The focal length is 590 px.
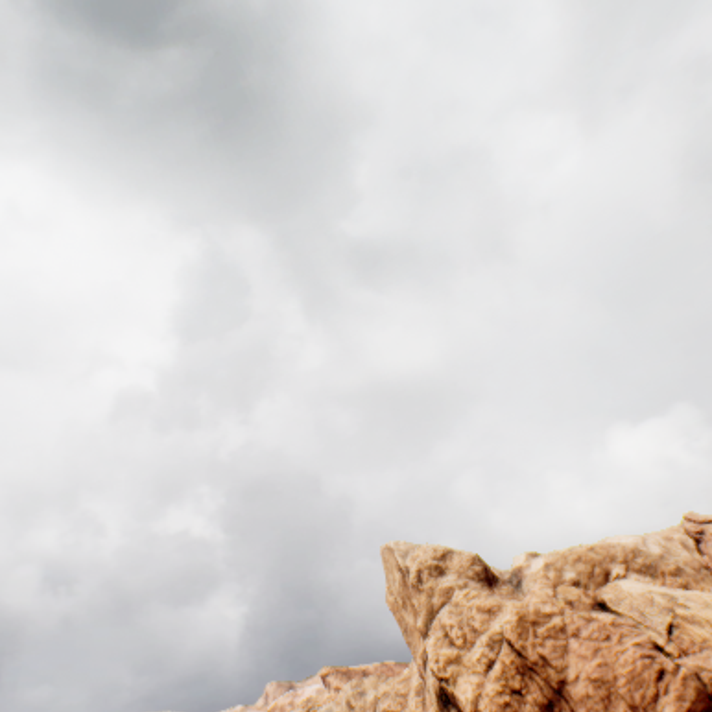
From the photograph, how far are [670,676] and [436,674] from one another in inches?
767

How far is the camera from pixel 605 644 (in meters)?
57.5

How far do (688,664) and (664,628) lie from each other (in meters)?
5.21

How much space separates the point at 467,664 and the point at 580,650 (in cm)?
993

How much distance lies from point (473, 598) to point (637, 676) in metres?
15.0

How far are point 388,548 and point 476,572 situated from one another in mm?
12055

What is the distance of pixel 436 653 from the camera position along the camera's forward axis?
200 feet

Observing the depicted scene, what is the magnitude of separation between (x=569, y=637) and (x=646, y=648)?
6.21 m

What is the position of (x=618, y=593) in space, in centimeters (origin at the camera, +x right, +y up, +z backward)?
(2602, -2317, -6585)

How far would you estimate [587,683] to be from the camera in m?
55.0

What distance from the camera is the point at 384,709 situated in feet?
260

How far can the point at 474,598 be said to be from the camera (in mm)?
64232

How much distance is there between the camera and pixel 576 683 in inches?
2175

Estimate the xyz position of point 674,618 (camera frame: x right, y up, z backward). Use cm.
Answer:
(2990, -2436, -6314)

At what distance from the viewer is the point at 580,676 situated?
55.5 meters

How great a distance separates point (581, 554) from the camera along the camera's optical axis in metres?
71.9

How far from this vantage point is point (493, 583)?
235ft

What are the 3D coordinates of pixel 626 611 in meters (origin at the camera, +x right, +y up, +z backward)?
(25.30, -23.66, -62.55)
